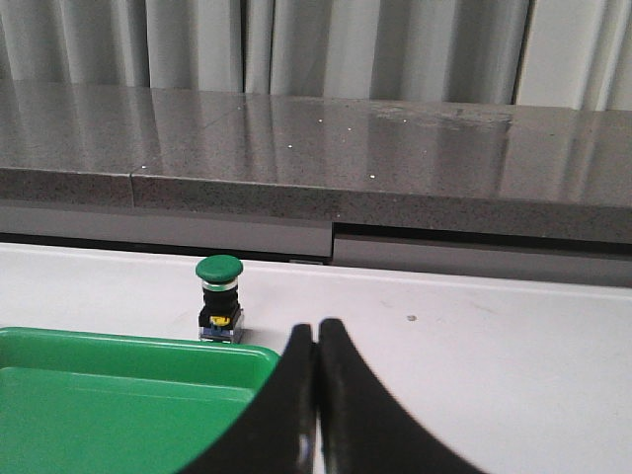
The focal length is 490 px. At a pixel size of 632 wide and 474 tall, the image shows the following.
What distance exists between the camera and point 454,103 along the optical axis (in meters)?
1.00

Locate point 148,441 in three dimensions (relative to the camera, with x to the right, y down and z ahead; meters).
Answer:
(-0.110, 0.144, 0.327)

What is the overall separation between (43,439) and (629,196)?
0.58m

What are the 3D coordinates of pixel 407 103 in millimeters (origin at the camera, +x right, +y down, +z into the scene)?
(190, -247, 984)

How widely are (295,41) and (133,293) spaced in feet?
2.11

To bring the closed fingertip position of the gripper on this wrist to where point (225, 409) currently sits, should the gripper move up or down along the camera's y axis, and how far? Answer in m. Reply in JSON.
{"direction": "down", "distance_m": 0.102}

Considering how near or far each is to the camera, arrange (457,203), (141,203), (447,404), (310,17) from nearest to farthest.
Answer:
(447,404) → (457,203) → (141,203) → (310,17)

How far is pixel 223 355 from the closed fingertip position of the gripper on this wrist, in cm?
27.8

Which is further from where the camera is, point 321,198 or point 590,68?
point 590,68

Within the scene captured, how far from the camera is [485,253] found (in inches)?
21.24

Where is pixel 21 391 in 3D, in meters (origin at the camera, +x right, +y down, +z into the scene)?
(-0.218, 0.124, 0.366)

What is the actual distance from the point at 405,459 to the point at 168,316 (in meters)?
0.43

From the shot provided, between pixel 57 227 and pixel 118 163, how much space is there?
10.9cm

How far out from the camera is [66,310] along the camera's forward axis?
1.537ft

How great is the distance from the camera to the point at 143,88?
39.91 inches

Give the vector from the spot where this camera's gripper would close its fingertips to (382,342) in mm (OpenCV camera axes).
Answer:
(59, 72, 319)

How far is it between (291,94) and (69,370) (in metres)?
0.74

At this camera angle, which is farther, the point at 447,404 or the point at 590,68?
the point at 590,68

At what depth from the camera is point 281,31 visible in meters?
0.94

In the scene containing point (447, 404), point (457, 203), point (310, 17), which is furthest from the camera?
point (310, 17)

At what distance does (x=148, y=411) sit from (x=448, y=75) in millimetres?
838

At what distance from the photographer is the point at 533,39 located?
0.95 metres

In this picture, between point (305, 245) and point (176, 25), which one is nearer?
point (305, 245)

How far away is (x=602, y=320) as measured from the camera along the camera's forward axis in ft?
1.57

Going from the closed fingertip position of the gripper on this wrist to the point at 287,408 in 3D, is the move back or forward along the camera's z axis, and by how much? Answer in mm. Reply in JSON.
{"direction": "back", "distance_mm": 40}

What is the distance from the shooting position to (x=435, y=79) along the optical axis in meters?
0.97

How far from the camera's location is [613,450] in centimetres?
33.6
